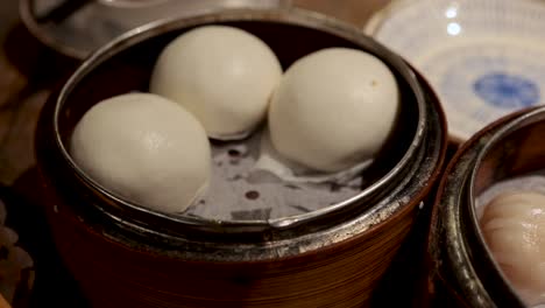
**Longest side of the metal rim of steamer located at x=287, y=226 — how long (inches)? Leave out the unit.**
6.0

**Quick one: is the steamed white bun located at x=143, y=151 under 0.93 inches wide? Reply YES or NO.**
NO.

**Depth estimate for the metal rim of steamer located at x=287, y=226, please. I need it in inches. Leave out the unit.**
14.0

